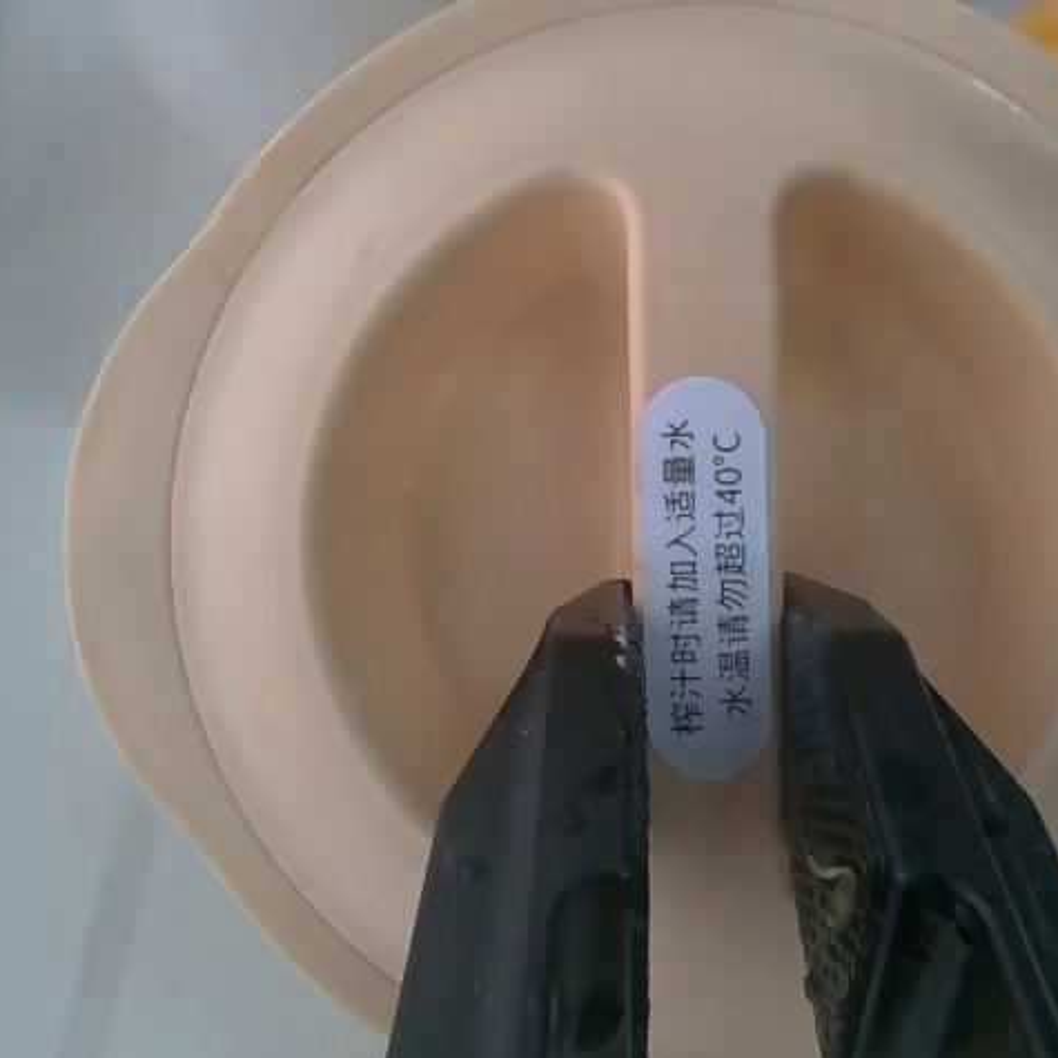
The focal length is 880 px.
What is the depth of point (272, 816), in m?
0.099
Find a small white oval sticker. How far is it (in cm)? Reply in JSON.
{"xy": [702, 433], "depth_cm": 9.1}
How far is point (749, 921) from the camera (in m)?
0.090
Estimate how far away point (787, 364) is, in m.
0.117
